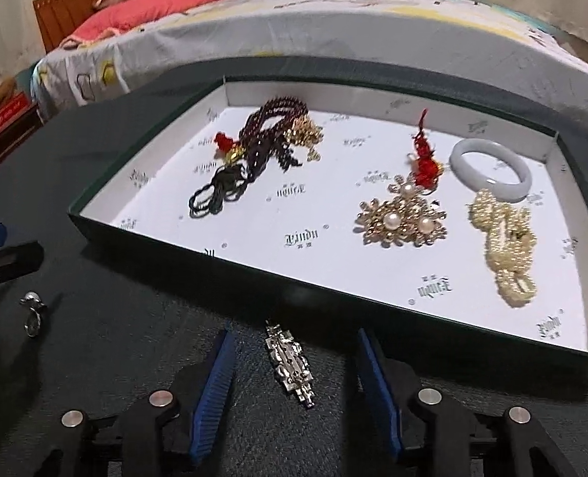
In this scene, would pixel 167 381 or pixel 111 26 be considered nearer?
pixel 167 381

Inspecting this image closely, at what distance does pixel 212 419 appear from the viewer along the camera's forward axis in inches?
2.98

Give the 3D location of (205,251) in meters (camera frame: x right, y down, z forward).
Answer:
(-0.051, 0.007, 0.178)

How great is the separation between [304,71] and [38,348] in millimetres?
444

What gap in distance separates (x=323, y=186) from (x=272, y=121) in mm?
107

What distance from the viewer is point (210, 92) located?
0.28 m

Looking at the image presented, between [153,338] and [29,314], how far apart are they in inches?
4.43

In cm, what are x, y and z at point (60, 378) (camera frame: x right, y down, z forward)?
(-13.3, 7.7, 12.8)

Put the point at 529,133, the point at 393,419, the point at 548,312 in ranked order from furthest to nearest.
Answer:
the point at 529,133 > the point at 548,312 > the point at 393,419

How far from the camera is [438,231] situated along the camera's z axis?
166 mm

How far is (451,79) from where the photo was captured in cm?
37.7

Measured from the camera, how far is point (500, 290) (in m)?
0.14

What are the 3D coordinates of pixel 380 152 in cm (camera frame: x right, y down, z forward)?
(6.6, -6.7, 22.8)

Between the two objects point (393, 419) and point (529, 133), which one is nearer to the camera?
point (393, 419)

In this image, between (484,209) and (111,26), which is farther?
(111,26)

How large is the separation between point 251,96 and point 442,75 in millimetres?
295

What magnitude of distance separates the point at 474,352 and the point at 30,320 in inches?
10.21

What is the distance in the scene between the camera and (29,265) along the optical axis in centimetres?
13.2

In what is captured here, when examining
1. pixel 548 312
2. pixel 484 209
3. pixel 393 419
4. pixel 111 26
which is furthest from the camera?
pixel 111 26

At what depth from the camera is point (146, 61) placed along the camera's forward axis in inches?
25.23

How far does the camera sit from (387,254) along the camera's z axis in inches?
6.47

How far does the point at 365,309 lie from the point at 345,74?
1.227 feet

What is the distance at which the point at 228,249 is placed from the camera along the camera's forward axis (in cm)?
17.7
